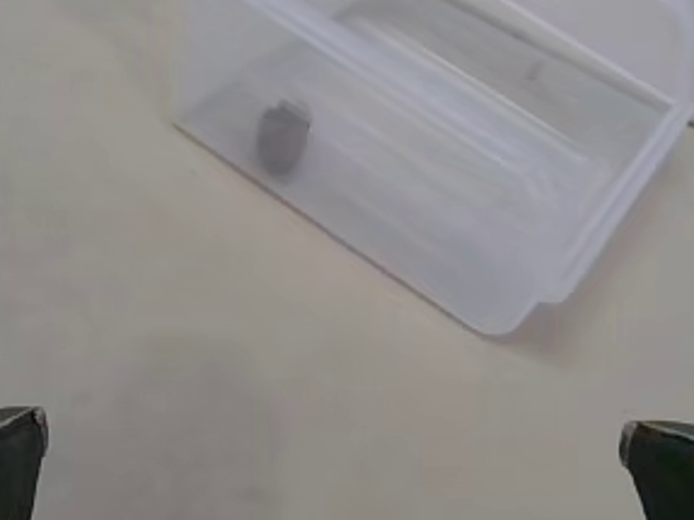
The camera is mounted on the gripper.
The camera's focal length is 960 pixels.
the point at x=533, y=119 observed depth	10.5 inches
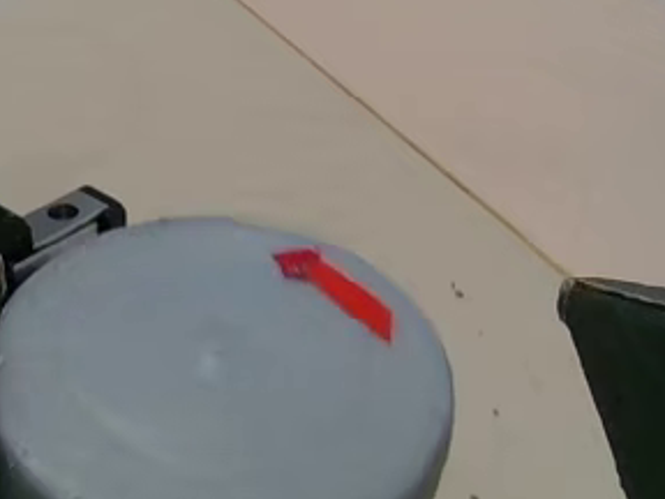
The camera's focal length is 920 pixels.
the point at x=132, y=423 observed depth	3.0 inches
